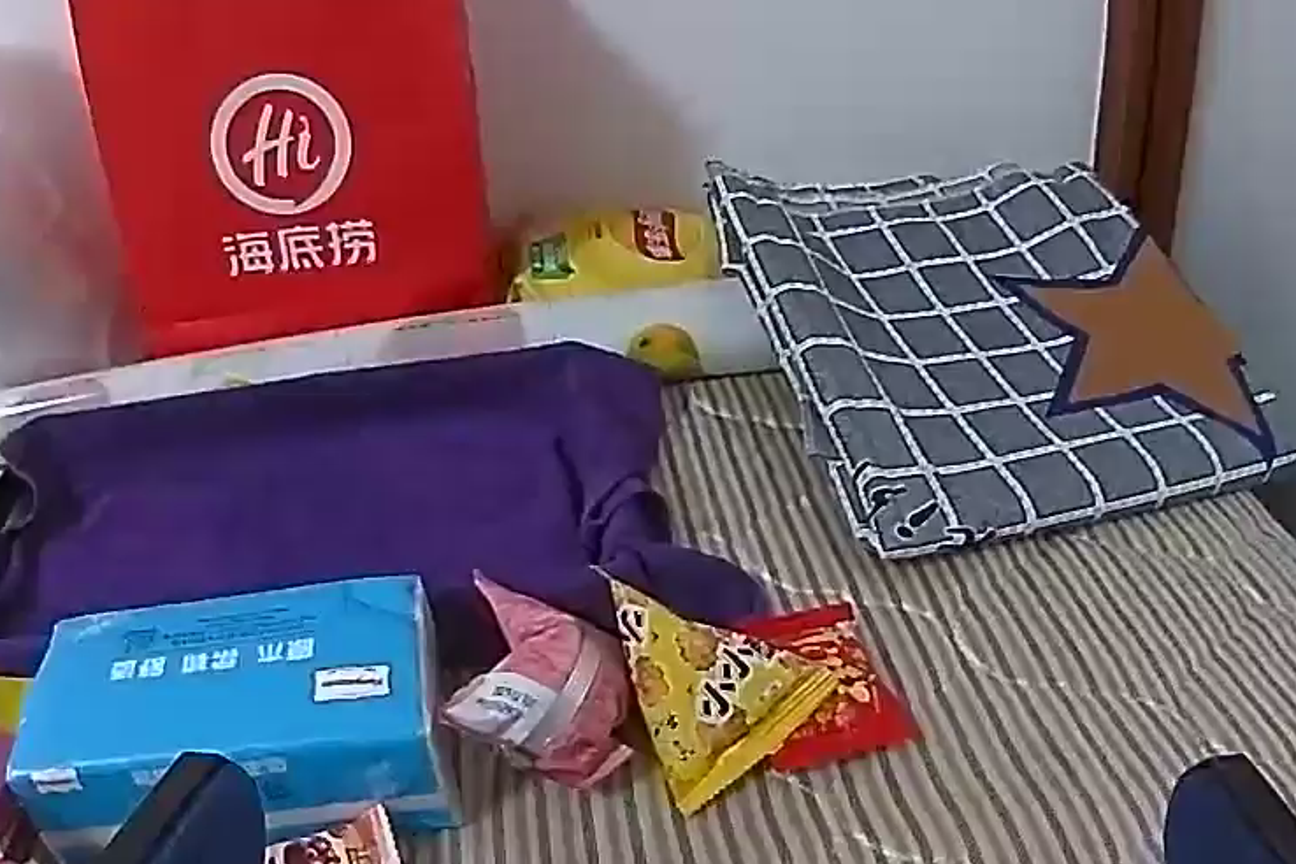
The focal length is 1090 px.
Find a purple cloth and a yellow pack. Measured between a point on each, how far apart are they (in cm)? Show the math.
Purple cloth: at (506, 466), depth ≈ 54.6 cm
Yellow pack: at (720, 696), depth ≈ 37.6 cm
Offset across the image ≈ 13.4 cm
Depth offset = 54.6 - 37.6 = 17.0 cm
Straight-line distance = sqrt(offset across the image^2 + depth offset^2) = sqrt(13.4^2 + 17.0^2) = 21.6 cm
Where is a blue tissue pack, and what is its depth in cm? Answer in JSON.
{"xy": [311, 689], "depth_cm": 34.0}
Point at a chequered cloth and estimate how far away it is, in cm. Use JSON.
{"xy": [926, 380], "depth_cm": 55.8}
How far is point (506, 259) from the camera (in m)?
0.675
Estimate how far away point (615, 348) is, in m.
0.604
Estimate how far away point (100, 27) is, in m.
0.498
